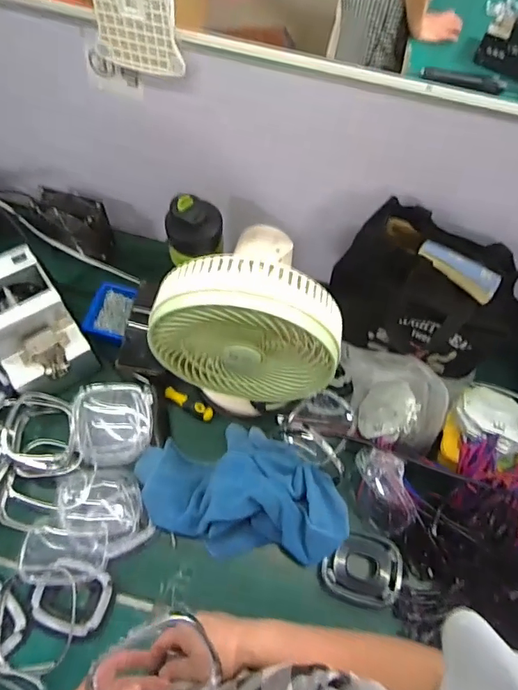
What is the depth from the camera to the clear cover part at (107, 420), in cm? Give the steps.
Edge pixels: (112, 383), (112, 467)
Physical size across the line of sight ≈ 12.9 cm
Size in pixels = 467 − 383 = 84 px
Focal length ≈ 460 px
Distance from the camera = focal length × physical size / size in pixels = 460 × 12.9 / 84 = 70.6 cm
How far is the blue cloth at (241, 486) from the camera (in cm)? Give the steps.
Edge pixels: (138, 479), (346, 503)
Physical size across the line of sight ≈ 30.3 cm
Size in pixels = √((346 − 138)² + (503 − 479)²) = 209 px
Distance from the camera = focal length × physical size / size in pixels = 460 × 30.3 / 209 = 66.7 cm
